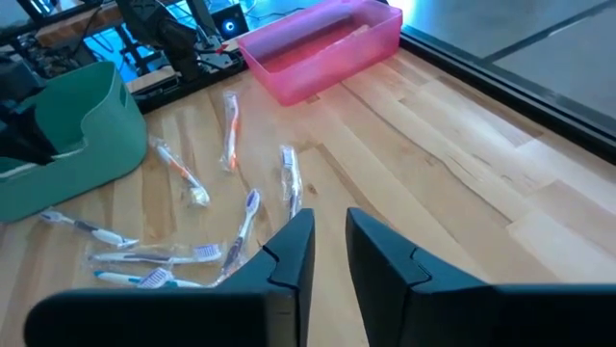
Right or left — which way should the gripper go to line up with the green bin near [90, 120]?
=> Left
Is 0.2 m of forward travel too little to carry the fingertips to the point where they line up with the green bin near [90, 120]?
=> Yes
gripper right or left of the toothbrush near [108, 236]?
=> Right
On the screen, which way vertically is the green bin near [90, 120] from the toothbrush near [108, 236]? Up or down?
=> Up
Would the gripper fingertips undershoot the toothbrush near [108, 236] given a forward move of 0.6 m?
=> No
